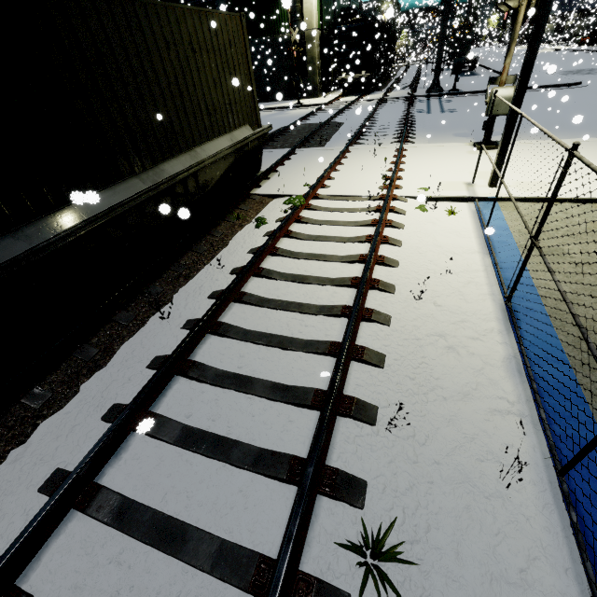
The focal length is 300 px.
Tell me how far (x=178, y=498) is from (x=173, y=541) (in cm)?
34

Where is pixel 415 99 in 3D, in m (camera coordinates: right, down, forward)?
(8.43, -14.33, 21.48)

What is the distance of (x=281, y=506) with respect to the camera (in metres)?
2.61

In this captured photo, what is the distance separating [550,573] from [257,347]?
11.1 feet

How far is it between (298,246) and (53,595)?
5.53 metres

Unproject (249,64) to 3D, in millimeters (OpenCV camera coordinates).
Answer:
(-1374, -6556, 8375)

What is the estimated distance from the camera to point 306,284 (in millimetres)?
5203

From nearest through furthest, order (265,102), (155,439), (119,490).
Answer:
(119,490)
(155,439)
(265,102)

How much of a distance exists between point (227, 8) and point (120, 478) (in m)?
36.5

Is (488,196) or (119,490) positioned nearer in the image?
(119,490)

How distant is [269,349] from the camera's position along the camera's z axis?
161 inches

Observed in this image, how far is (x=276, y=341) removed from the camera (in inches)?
163

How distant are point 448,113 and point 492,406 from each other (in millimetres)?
19547

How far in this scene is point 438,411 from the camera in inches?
128

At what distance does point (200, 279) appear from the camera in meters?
5.81

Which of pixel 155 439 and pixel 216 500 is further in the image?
pixel 155 439

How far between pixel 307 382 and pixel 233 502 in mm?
1400

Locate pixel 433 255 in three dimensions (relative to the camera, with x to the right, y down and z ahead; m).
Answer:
(2.57, -0.83, 5.68)

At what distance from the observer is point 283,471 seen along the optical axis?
9.06ft

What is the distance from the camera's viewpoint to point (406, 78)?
35.7 meters

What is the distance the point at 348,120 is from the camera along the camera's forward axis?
18406 millimetres

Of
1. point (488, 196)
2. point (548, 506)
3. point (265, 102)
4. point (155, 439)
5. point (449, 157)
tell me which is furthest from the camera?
point (265, 102)
